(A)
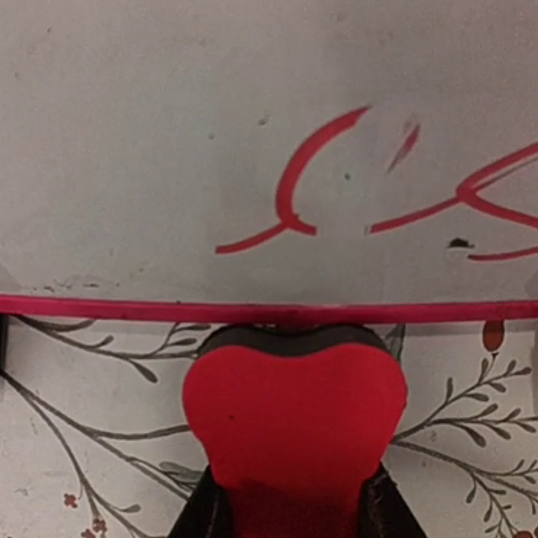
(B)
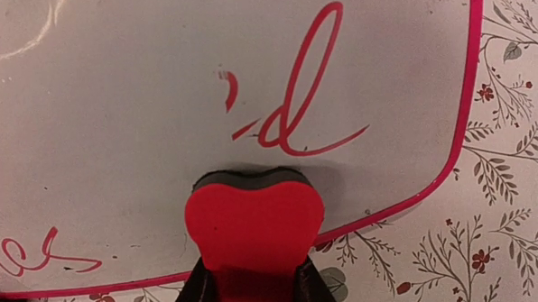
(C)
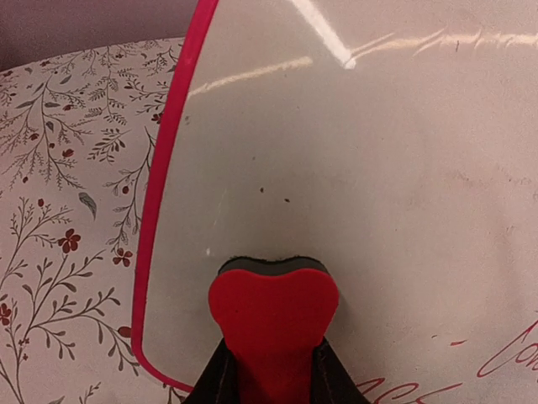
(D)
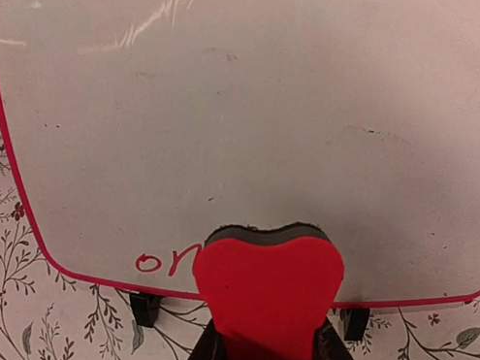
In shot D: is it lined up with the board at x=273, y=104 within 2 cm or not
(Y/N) N
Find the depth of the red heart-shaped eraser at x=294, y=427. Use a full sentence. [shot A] Judging by eye, the red heart-shaped eraser at x=294, y=427 is 7.8 cm from the camera.
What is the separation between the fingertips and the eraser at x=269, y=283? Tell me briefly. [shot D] The eraser at x=269, y=283 lies roughly 2.5 cm from the fingertips.
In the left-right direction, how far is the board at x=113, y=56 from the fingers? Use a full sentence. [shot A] To be in line with the board at x=113, y=56, the fingertips should slide 2.2 cm to the left.
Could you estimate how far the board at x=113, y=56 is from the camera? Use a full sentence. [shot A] Seen from the camera, the board at x=113, y=56 lies at a depth of 5.3 cm.
